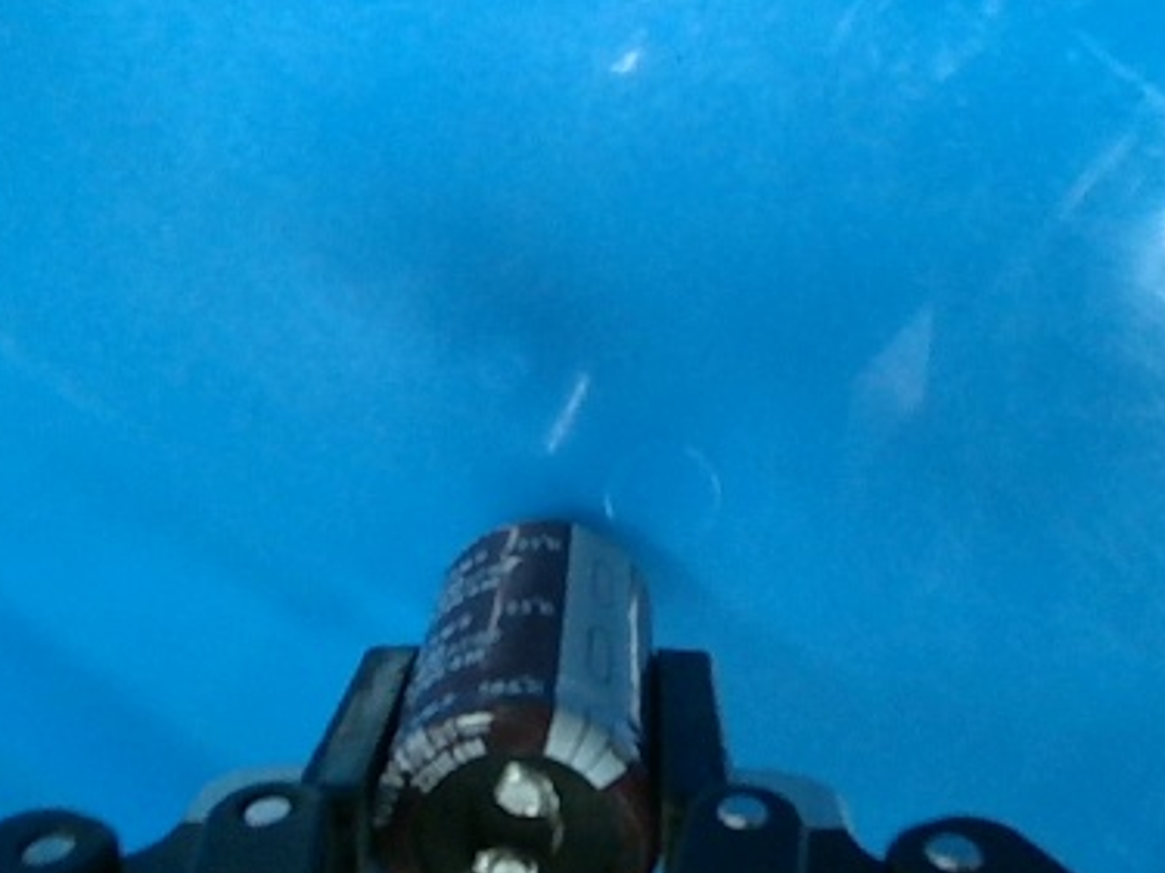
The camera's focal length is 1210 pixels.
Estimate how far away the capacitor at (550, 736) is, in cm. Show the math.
Real span ≈ 2.6 cm
Endpoints: (396, 736), (644, 736)
Span in pixels = 644 - 396 = 248 px
Distance = focal length × real span / span in pixels = 1210 × 2.6 / 248 = 12.7 cm
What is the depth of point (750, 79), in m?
0.157
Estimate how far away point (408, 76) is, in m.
0.160
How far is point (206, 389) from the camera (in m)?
0.174
